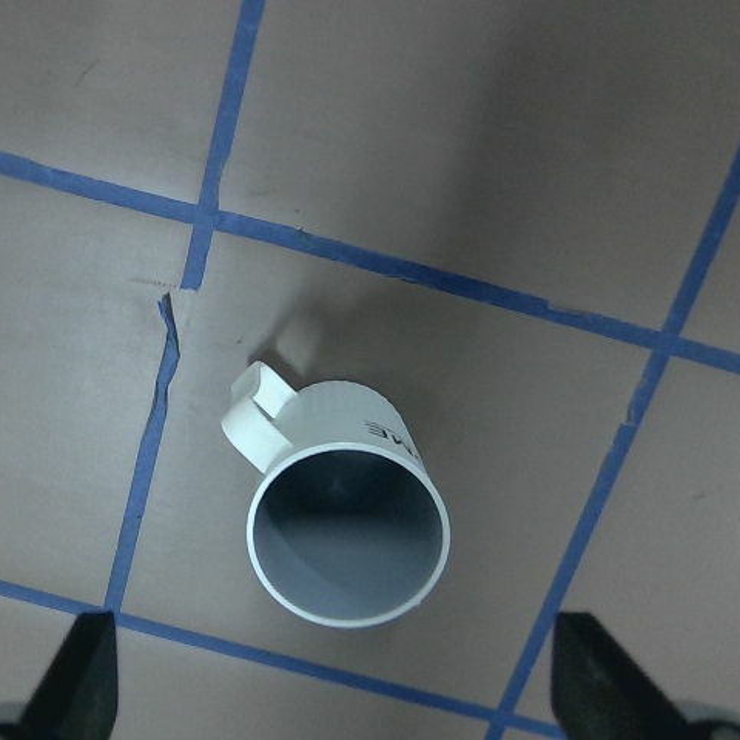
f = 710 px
Would the hand remain short of the cup following a 10 centimetres forward move along its axis? (yes/no) Yes
Which way to the cup from the tool tip, left or right? Right
